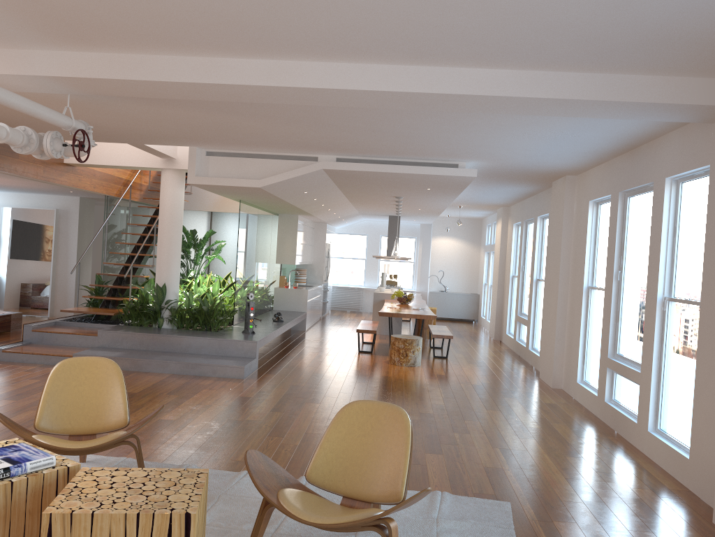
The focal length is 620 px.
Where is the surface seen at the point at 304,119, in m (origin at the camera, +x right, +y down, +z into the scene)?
(-0.47, -1.32, 5.52)

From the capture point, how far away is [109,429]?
13.1 ft

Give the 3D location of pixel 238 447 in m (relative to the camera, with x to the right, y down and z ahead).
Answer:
(-0.92, 1.38, 4.78)

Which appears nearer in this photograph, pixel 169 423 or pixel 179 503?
pixel 179 503

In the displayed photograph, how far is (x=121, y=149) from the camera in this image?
858 centimetres

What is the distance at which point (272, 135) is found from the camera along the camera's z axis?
6337 mm

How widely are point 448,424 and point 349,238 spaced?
11.8m

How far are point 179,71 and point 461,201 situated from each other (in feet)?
27.8

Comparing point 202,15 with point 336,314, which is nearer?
point 202,15

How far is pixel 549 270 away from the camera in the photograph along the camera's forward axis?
331 inches

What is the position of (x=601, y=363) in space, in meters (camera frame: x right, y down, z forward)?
(2.55, 0.99, 6.46)

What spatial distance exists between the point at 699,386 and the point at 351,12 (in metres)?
3.47

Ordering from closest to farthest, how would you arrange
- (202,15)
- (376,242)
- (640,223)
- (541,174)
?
(202,15) → (640,223) → (541,174) → (376,242)

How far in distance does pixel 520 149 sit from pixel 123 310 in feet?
18.8

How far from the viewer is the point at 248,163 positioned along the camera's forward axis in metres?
7.47

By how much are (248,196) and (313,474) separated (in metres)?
6.02

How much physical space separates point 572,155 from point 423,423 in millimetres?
3152

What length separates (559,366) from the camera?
7880 millimetres

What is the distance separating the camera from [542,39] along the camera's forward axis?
137 inches

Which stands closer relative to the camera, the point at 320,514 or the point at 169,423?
the point at 320,514

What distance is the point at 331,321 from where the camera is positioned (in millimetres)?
14115

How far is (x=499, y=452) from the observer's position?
506cm

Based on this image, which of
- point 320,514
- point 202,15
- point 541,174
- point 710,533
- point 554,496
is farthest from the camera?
point 541,174
